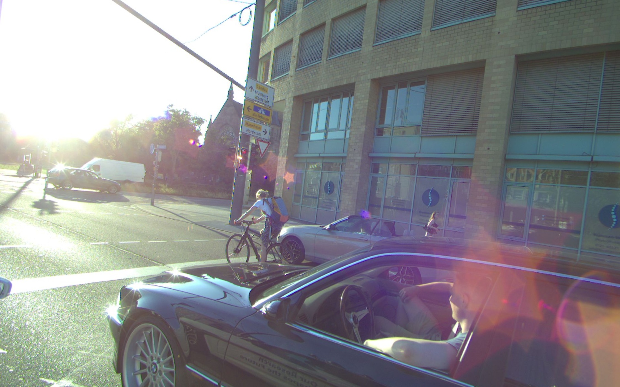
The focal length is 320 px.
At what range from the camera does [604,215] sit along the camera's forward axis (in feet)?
31.8

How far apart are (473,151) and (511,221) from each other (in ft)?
9.06

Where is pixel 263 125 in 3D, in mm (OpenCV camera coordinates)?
(-2064, -3199, 13831)

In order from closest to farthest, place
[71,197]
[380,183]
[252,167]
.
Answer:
[380,183]
[71,197]
[252,167]

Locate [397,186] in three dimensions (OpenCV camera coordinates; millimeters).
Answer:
(3753, -666, 13948)

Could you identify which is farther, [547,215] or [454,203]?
[454,203]

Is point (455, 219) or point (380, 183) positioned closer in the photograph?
point (455, 219)

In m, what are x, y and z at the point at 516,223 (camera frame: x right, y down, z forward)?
(7.08, 0.71, 10.99)

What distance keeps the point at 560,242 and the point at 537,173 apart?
2256mm

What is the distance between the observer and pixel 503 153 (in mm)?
10696

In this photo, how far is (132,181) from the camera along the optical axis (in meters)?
35.6

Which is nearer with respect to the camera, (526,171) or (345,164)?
(526,171)

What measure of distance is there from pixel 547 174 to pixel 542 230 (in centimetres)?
256

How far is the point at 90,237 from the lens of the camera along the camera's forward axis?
7454mm

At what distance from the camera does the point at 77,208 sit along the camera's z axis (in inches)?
509

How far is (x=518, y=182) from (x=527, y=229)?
11.4ft

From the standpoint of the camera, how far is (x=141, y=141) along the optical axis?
6210 centimetres

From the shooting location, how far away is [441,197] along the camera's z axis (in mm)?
12631

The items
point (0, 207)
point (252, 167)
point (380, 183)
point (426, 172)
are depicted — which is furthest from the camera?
point (252, 167)

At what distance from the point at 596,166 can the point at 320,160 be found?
441 inches

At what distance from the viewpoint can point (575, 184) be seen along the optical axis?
12.4 meters

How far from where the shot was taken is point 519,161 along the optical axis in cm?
1103

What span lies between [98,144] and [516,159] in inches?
3529
